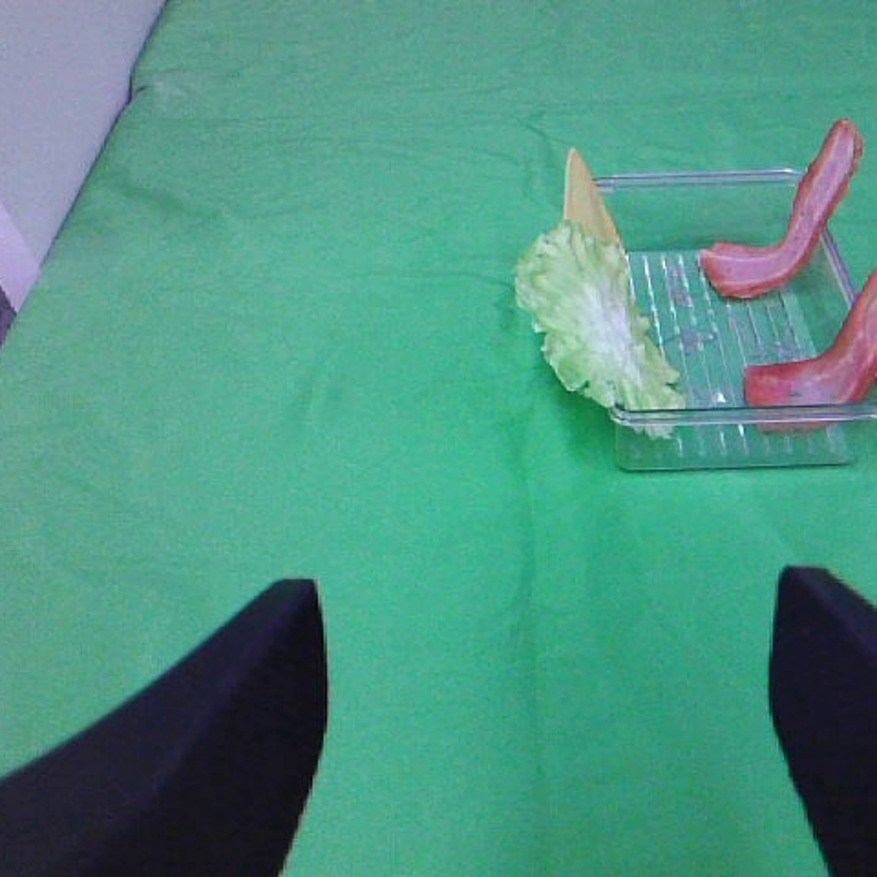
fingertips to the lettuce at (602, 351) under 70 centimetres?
yep
